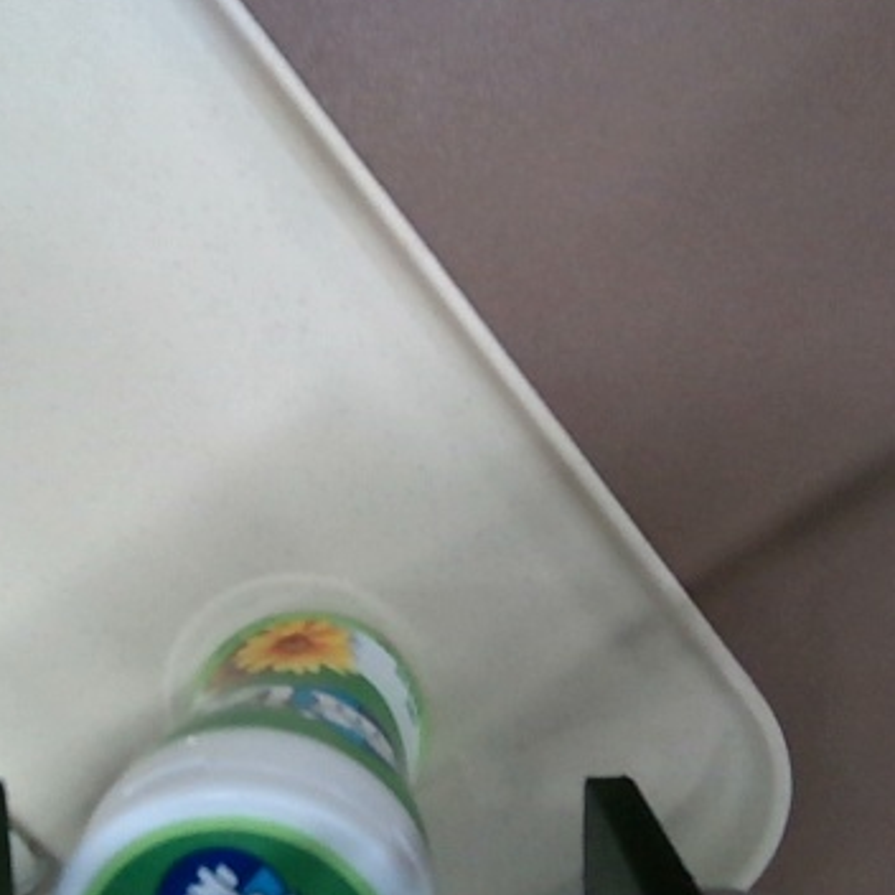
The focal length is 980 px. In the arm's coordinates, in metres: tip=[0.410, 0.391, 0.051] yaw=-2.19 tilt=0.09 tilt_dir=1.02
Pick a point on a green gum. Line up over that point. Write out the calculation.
Green gum: pixel (268, 858)
Spot straight below the gripper: (305, 788)
Error right in the image ≈ 0.000 m
Error up in the image ≈ 0.004 m
Image right, in the arm's axes = (cos(yaw), sin(yaw)) = (cos(-2.19), sin(-2.19)) = (-0.580, -0.814)
Image up, in the arm's axes = (-sin(yaw), cos(yaw)) = (0.814, -0.580)
Move = error right * image right + error up * image up = 0.000 * (-0.580, -0.814) + 0.004 * (0.814, -0.580) = (0.003, -0.002) m
Goal = tip + move = (0.410, 0.391) + (0.003, -0.002) = (0.413, 0.389) m
Length of the move = sqrt(0.003^2 + (-0.002)^2) = 0.004 m
Lined up before moving (within 0.02 m)? 0.004 < 0.02, so yes
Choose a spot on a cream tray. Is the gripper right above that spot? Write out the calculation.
Cream tray: pixel (179, 298)
Spot straight below the gripper: (305, 788)
Error right in the image ≈ -0.032 m
Error up in the image ≈ 0.078 m
Image right, in the arm's axes = (cos(yaw), sin(yaw)) = (cos(-2.19), sin(-2.19)) = (-0.580, -0.814)
Image up, in the arm's axes = (-sin(yaw), cos(yaw)) = (0.814, -0.580)
Move = error right * image right + error up * image up = -0.032 * (-0.580, -0.814) + 0.078 * (0.814, -0.580) = (0.082, -0.019) m
Goal = tip + move = (0.410, 0.391) + (0.082, -0.019) = (0.492, 0.372) m
Length of the move = sqrt(0.082^2 + (-0.019)^2) = 0.084 m
Lined up (within 0.02 m)? 0.084 >= 0.02, so no
